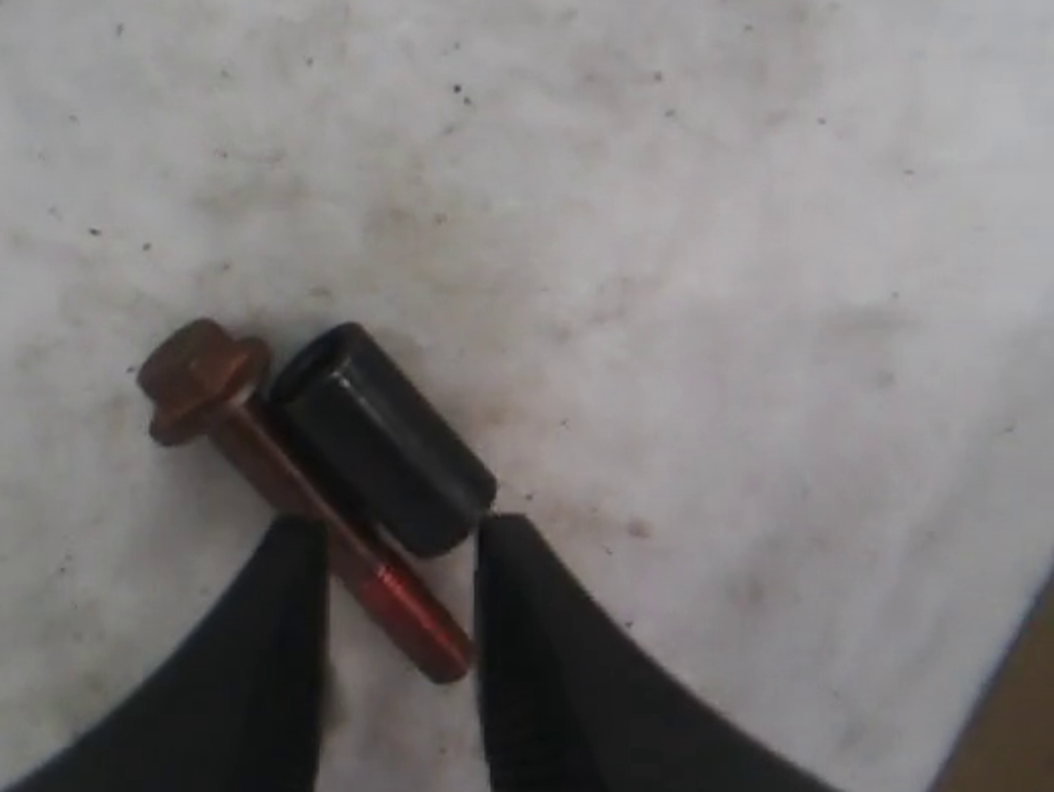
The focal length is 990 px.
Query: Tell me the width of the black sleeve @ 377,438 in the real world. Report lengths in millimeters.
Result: 18 millimeters
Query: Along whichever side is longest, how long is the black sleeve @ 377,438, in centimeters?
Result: 3.6 centimeters
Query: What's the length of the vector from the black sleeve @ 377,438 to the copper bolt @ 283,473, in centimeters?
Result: 1.5 centimeters
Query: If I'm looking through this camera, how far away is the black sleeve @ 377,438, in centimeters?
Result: 13.9 centimeters
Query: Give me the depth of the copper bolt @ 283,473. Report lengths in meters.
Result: 0.142 meters
